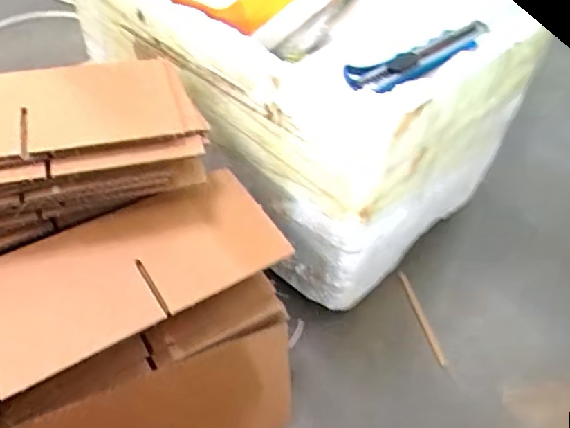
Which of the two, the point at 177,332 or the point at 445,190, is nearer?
the point at 177,332

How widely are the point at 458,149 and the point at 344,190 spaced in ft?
0.58

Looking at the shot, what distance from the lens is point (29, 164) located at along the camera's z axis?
1.408 feet

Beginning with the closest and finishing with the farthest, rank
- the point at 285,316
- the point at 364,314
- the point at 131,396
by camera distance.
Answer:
the point at 131,396 < the point at 285,316 < the point at 364,314

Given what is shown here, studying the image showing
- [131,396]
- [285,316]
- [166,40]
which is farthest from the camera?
[166,40]

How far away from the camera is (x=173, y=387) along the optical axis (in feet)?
1.52

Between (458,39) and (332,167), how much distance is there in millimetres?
174

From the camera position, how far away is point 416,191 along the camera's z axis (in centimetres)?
56.7

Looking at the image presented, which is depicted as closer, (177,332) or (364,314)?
(177,332)

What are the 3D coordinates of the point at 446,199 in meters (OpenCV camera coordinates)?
(0.215, -0.020, 0.695)

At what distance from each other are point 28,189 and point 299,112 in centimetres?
25.3

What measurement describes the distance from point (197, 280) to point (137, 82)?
0.20 meters

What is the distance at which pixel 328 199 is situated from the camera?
520 millimetres

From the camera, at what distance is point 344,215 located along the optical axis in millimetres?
512

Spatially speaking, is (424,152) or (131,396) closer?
(131,396)

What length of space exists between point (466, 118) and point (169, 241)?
32.8 centimetres

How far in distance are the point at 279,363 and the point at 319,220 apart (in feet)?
0.49

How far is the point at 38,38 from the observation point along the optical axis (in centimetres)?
123.3

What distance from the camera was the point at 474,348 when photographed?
634mm

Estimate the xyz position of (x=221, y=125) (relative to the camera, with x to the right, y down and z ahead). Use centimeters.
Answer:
(-7.1, -9.9, 58.6)

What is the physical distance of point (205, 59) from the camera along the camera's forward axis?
536 mm

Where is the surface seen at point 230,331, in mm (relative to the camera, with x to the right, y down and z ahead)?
(-51, 110, 489)

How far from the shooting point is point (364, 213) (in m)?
0.51
